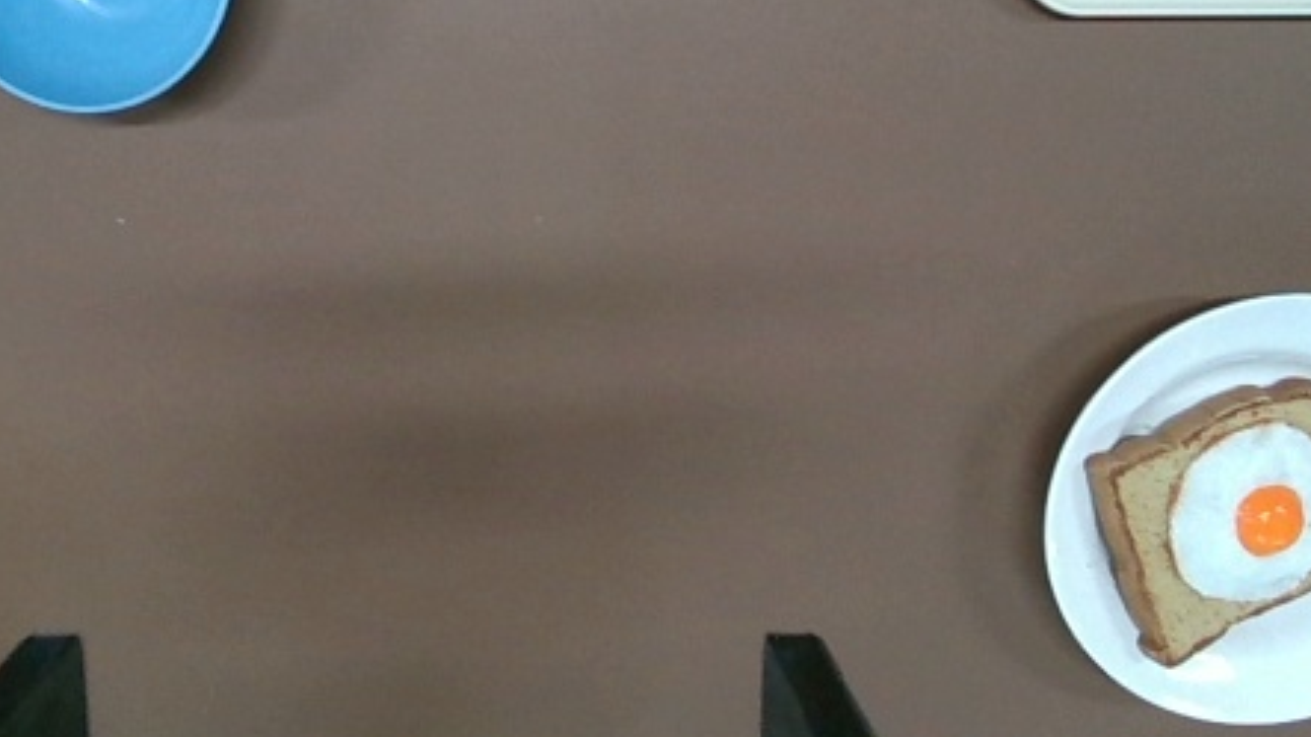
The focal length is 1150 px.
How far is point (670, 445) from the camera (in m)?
0.584
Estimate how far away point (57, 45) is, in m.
0.535
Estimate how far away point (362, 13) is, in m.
0.551
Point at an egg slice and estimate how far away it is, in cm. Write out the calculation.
Location: (1256, 522)
Endpoints: (1260, 427), (1260, 599)
Apparent size = 599 - 427 = 172 px
Real size: about 8.7 cm
Distance = focal length * real size / apparent size = 1150 * 8.7 / 172 = 58.2 cm
